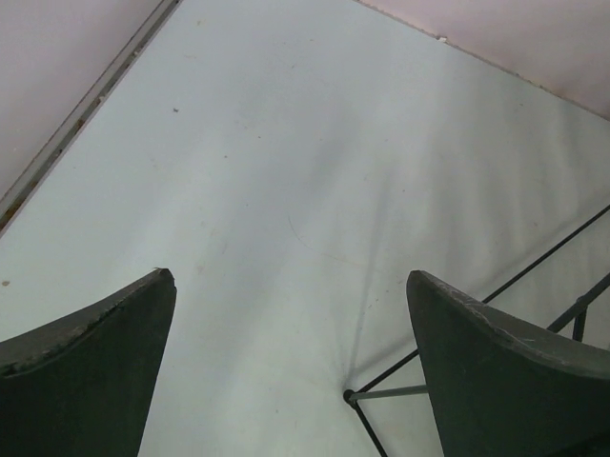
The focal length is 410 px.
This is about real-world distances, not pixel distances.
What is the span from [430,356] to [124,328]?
8.8 centimetres

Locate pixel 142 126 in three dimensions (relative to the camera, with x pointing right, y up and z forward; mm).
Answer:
(-174, 109, 431)

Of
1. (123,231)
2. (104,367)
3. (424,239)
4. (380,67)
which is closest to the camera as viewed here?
(104,367)

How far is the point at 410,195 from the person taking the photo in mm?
485

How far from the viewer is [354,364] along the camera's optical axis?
38.9 centimetres

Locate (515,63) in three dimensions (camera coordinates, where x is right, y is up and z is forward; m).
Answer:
(0.322, 0.254, 0.634)

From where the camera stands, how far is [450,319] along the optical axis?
0.11m

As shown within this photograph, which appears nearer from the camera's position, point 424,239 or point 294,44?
point 424,239

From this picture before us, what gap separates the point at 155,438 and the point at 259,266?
0.17 m

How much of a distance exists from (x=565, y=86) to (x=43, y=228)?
73.6 cm

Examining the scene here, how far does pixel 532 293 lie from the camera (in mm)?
474

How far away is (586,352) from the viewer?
7.5cm

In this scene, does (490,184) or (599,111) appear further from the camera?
(599,111)

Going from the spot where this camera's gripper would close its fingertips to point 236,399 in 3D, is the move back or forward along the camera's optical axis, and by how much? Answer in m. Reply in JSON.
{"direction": "forward", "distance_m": 0.202}

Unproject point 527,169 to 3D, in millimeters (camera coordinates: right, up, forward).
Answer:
(296, 78, 551)

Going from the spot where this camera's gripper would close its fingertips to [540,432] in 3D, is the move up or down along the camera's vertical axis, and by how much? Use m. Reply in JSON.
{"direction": "down", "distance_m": 0.017}

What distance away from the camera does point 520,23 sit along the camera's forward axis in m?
0.58

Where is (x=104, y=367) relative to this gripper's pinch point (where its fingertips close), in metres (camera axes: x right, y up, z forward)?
(-0.040, -0.014, -0.056)

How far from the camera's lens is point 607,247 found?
0.53 m

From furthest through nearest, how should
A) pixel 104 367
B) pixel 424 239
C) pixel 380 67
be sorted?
1. pixel 380 67
2. pixel 424 239
3. pixel 104 367

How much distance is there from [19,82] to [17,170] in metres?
0.09

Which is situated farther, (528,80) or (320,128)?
(528,80)

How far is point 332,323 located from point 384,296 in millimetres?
65

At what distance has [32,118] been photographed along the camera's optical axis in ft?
1.27

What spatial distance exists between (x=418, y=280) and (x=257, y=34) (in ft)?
1.58

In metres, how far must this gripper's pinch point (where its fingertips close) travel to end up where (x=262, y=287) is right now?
0.25

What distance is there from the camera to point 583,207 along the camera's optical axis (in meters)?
0.55
